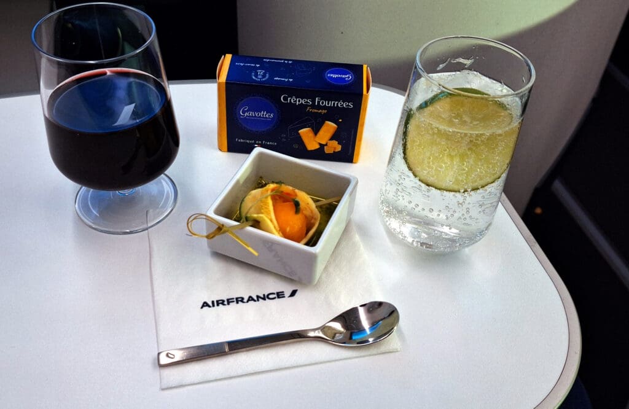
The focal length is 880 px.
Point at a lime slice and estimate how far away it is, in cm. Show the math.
Location: (459, 141)
Endpoints: (403, 150), (518, 131)
Size in the image = √((518 - 403)² + (150 - 131)²) = 117 px
Real size ≈ 5.2 cm
Depth = focal length × real size / size in the image = 880 × 5.2 / 117 = 39.1 cm
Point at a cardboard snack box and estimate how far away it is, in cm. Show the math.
Location: (292, 107)
Endpoints: (218, 99), (365, 114)
Size in the image = √((365 - 218)² + (114 - 99)²) = 148 px
Real size ≈ 7.8 cm
Depth = focal length × real size / size in the image = 880 × 7.8 / 148 = 46.4 cm
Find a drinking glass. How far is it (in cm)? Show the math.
Location: (454, 142)
Endpoints: (422, 247), (487, 40)
Size in the image = √((487 - 422)² + (247 - 40)²) = 217 px
Real size ≈ 10.1 cm
Depth = focal length × real size / size in the image = 880 × 10.1 / 217 = 41.0 cm
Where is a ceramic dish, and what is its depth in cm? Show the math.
Location: (269, 243)
Endpoints: (208, 230), (355, 198)
Size in the image = √((355 - 208)² + (230 - 198)²) = 150 px
Real size ≈ 7.2 cm
Depth = focal length × real size / size in the image = 880 × 7.2 / 150 = 42.2 cm
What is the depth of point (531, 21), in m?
0.605
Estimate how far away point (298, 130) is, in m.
0.474
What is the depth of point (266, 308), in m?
0.405
